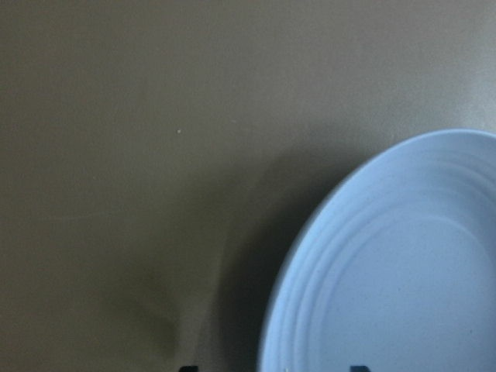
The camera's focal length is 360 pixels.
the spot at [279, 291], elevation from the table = 1.6 centimeters.
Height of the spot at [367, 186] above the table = 1.7 centimeters.
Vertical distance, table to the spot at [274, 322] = 1.5 centimeters.
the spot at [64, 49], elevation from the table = 0.0 centimeters.
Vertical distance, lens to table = 16.0 centimeters.
